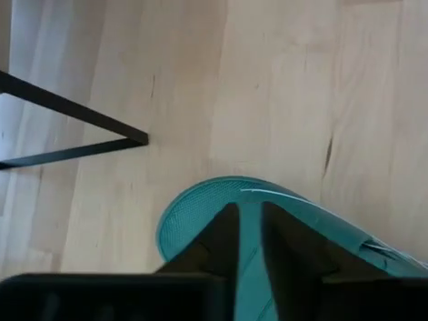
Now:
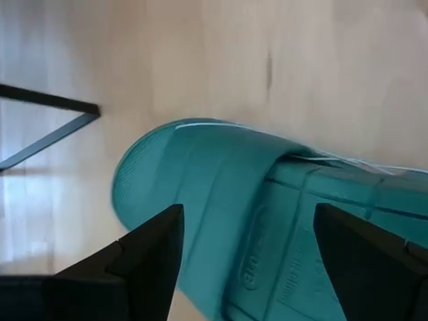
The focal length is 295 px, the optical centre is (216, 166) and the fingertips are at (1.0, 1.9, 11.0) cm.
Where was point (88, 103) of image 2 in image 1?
[141, 132]
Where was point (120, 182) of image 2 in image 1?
[170, 218]
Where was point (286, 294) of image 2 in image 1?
out of view
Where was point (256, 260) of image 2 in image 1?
out of view
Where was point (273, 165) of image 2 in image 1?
[357, 251]
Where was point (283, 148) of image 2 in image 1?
[361, 238]
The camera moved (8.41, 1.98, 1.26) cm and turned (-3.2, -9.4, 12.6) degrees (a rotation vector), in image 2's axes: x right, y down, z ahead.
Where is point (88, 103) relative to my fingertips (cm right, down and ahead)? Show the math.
Same point in image 1: (141, 132)
Lens distortion: small
With the camera's turn undone = (141, 132) rotated by (3.2, 9.4, -12.6) degrees = (183, 128)
Shift in x = 183 - 88 = 95 px
Pixels from centre = 183 - 216 = -33 px
Depth = (focal length * move right - pixels from centre * move ahead) / shift = (295 * 8.41 - (-33) * 1.26) / 95 = (2480.95 - (-41.58)) / 95 = 2522.53 / 95 = 26.6 cm
Right of the camera = (x - centre x) * depth / focal length = (88 - 216) * 26.6 / 295 = -11.5 cm
Down from the camera = (y - centre y) * depth / focal length = (103 - 166) * 26.6 / 295 = -5.7 cm
From the fingertips = (right, down, depth) - fingertips = (-11.5, -5.7, 26.6) - (1.0, 1.9, 11.0) = (-12.5, -7.6, 15.6) cm
Between the fingers? no
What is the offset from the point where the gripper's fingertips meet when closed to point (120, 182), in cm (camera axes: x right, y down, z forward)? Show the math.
Same point in image 1: (170, 218)
Lens distortion: small
With the camera's turn undone = (170, 218) rotated by (3.2, 9.4, -12.6) degrees = (229, 204)
Shift in x = 229 - 120 = 109 px
Pixels from centre = 229 - 216 = 13 px
Depth = (focal length * move right - pixels from centre * move ahead) / shift = (295 * 8.41 - 13 * 1.26) / 109 = (2480.95 - 16.38) / 109 = 2464.57 / 109 = 22.6 cm
Right of the camera = (x - centre x) * depth / focal length = (120 - 216) * 22.6 / 295 = -7.4 cm
Down from the camera = (y - centre y) * depth / focal length = (182 - 166) * 22.6 / 295 = 1.2 cm
From the fingertips = (right, down, depth) - fingertips = (-7.4, 1.2, 22.6) - (1.0, 1.9, 11.0) = (-8.4, -0.7, 11.6) cm
Between the fingers? no
